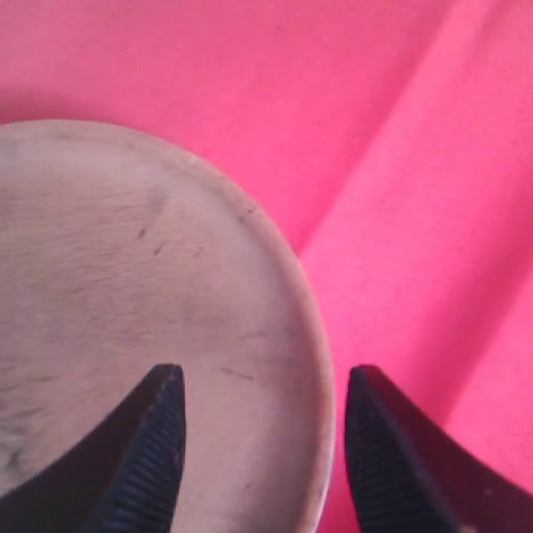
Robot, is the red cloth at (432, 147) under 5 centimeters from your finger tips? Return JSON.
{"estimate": false}
